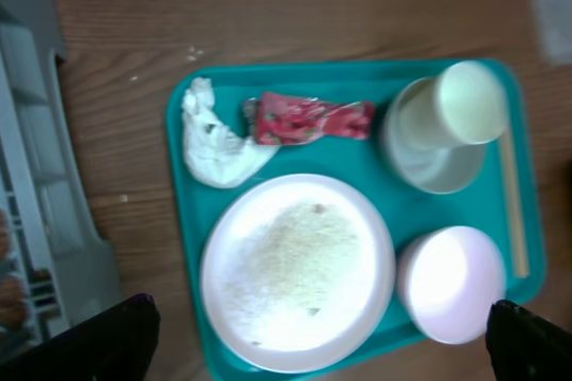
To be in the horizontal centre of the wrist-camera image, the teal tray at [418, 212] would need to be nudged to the left.
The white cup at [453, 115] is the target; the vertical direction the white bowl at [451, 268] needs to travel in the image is up.
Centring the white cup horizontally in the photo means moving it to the left.
